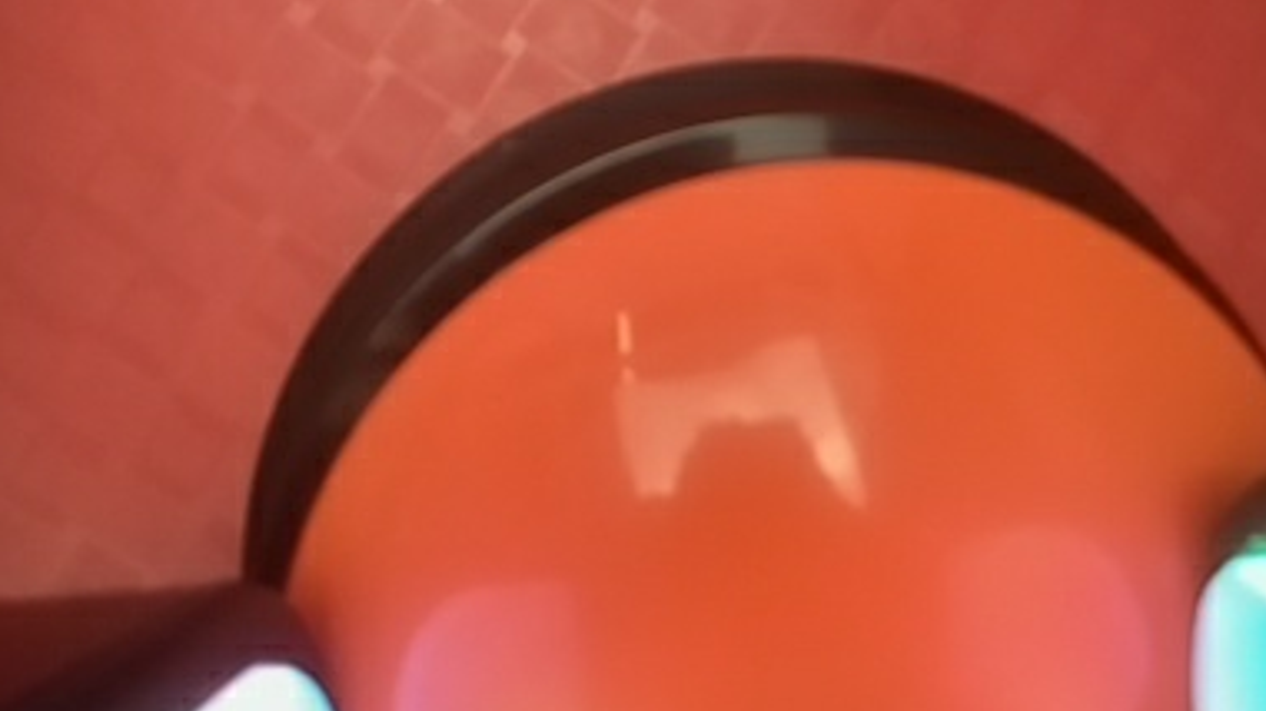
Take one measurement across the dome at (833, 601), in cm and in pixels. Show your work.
Real size ≈ 5.5 cm
Opposite edges: (294, 601), (1187, 601)
Size in pixels = 1187 - 294 = 893 px
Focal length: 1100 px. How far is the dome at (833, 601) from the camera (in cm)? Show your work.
Distance = focal length * real size / size in pixels = 1100 * 5.5 / 893 = 6.8 cm
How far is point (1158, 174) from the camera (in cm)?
10.1
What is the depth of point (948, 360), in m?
0.07
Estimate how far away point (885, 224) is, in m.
0.07
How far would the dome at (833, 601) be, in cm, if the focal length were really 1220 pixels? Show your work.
Distance = focal length * real size / size in pixels = 1220 * 5.5 / 893 = 7.5 cm
